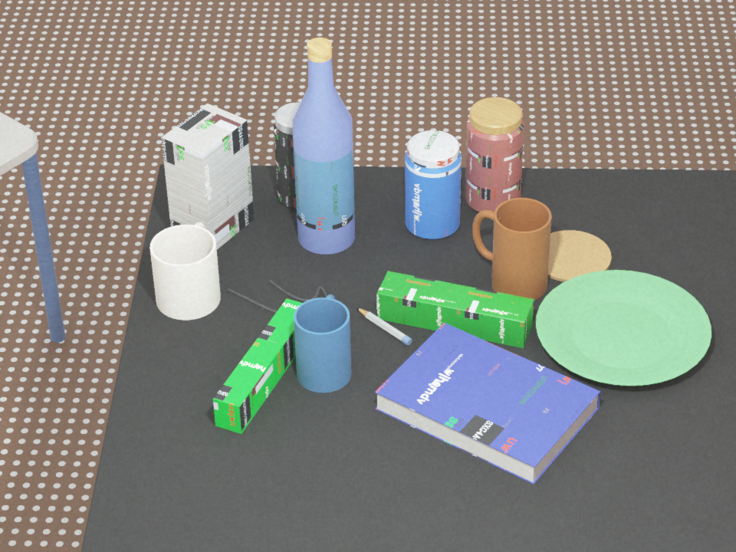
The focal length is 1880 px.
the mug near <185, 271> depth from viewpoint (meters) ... 2.32
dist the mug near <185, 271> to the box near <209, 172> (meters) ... 0.15
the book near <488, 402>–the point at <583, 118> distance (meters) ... 1.95
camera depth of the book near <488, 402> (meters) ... 2.20
